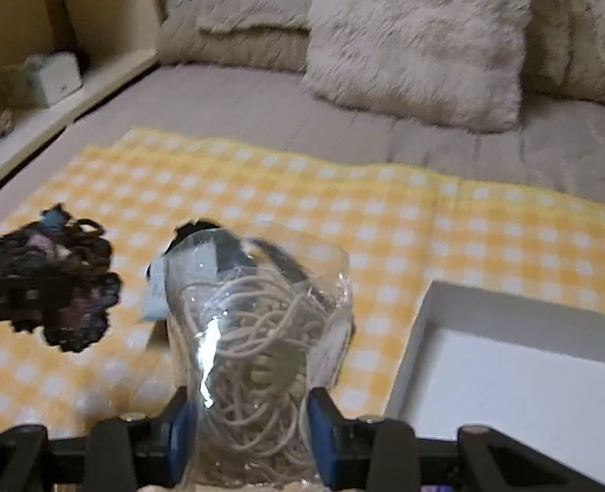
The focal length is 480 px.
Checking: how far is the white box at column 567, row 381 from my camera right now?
roughly 13.3 inches
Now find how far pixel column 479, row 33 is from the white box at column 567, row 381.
roughly 19.6 inches
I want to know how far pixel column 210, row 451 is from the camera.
roughly 5.1 inches
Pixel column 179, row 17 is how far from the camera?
roughly 35.5 inches
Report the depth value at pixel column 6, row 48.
roughly 32.6 inches
